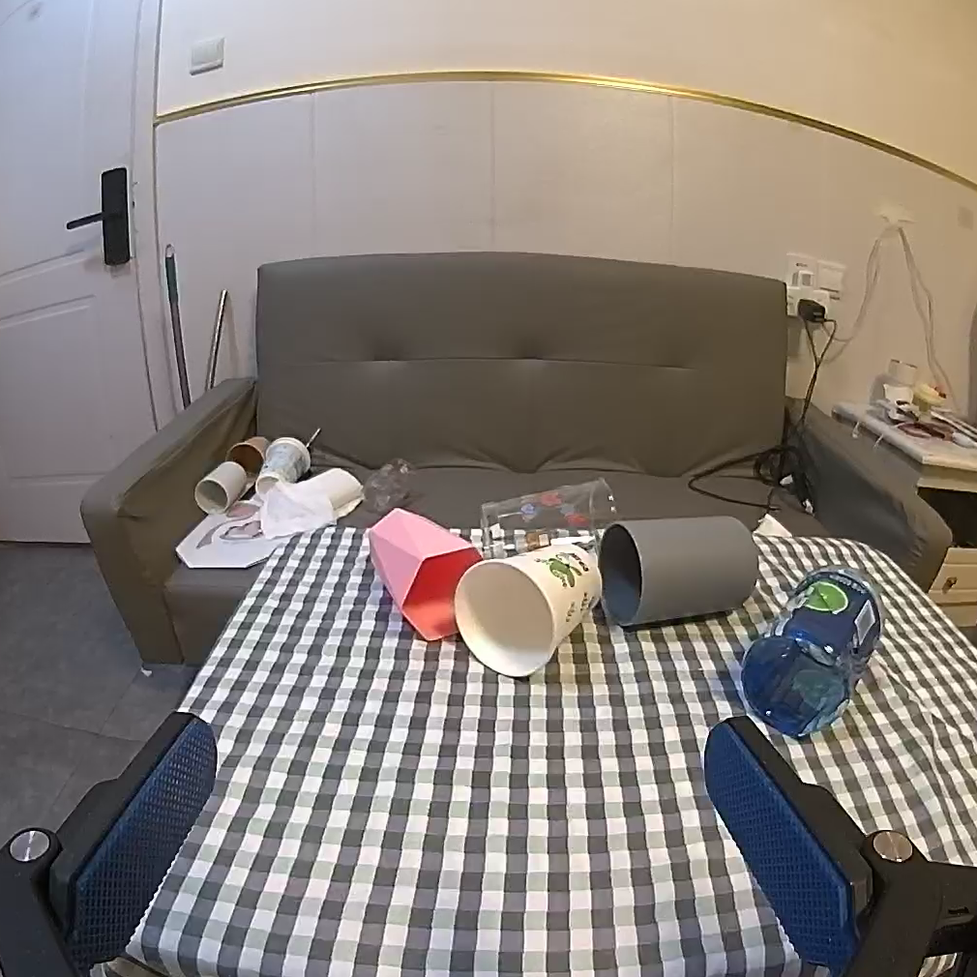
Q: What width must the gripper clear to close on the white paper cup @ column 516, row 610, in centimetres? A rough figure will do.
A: 9 centimetres
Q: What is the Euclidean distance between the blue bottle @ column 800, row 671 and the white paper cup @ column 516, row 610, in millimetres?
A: 169 millimetres
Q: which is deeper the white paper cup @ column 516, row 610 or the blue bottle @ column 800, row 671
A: The white paper cup
